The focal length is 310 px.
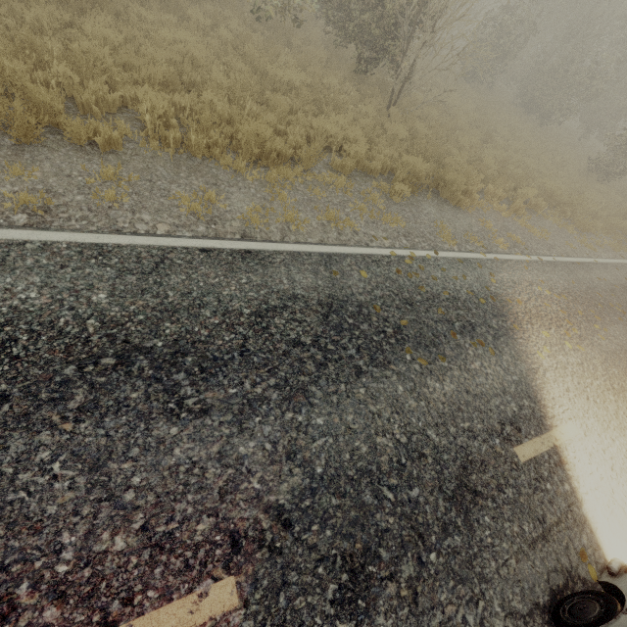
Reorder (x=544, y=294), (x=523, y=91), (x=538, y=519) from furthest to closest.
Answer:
(x=523, y=91) → (x=544, y=294) → (x=538, y=519)

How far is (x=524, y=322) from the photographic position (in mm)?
5840

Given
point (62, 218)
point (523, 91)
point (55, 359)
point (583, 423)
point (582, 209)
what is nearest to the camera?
point (55, 359)

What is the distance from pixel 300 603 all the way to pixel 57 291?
11.3 feet

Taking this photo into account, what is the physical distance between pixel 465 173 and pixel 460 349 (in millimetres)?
6620

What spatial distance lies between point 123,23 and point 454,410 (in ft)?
35.1

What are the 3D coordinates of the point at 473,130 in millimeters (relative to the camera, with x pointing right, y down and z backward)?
(7005, -7991, -13711)

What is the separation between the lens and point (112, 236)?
3750 mm

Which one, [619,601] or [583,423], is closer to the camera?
[619,601]

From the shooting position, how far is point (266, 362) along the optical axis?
134 inches

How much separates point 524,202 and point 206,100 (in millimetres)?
10879

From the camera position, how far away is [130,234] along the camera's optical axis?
390 centimetres

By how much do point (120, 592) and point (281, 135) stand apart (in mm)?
8117

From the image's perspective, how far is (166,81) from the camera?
6441mm

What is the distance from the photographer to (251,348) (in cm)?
344

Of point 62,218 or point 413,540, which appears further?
point 62,218

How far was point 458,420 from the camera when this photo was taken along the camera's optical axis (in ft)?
12.7

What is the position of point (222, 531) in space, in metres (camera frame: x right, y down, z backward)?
(-0.69, 1.66, -2.38)

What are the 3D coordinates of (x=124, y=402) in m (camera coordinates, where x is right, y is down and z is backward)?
(-1.61, 0.76, -2.67)

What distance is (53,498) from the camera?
2160 mm

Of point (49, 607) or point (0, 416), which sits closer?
point (49, 607)

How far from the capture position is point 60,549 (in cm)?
203

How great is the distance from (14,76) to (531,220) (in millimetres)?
12972
